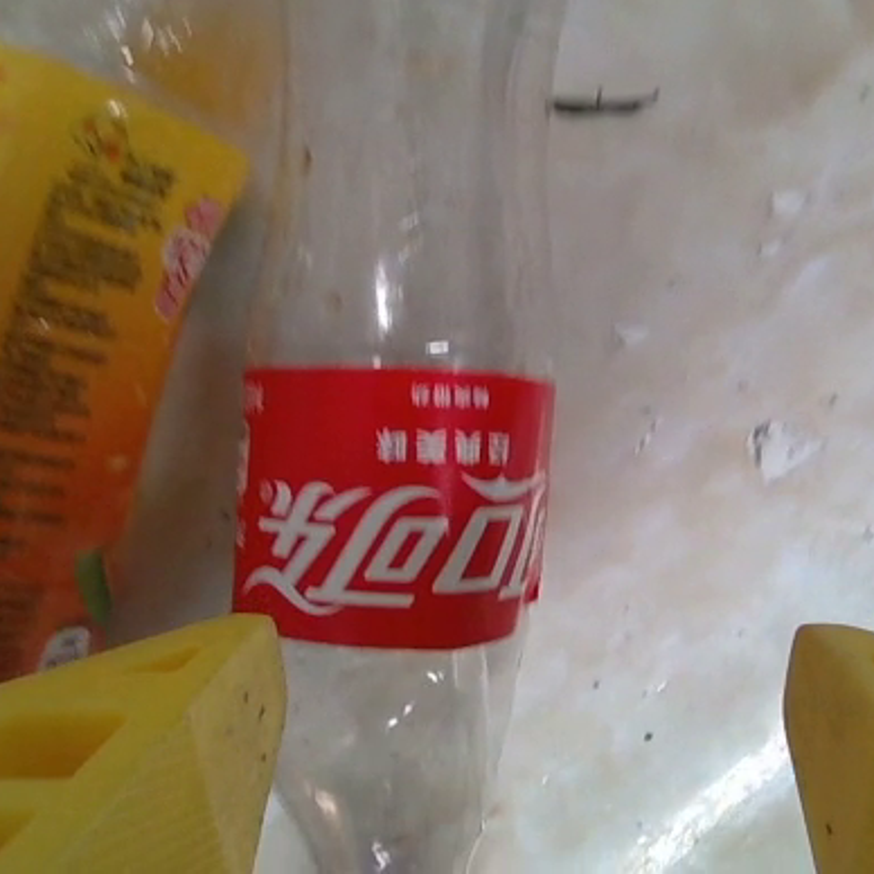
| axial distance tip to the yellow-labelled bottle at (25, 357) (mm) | 70 |
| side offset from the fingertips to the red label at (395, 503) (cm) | 2 left |
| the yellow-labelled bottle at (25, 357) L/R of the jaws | left |
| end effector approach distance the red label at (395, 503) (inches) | 2 |
